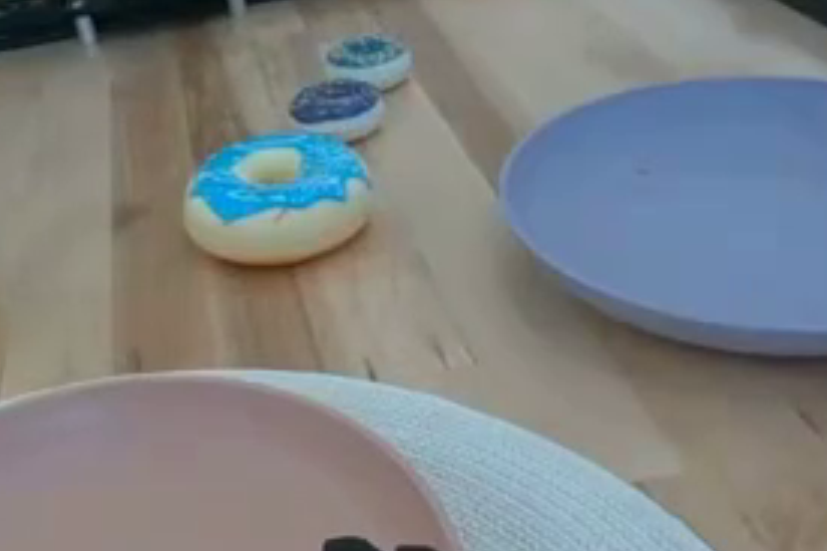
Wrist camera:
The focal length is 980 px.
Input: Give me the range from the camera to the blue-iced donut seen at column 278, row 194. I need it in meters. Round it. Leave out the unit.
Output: 0.41
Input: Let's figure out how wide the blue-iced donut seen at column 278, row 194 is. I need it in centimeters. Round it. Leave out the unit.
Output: 8
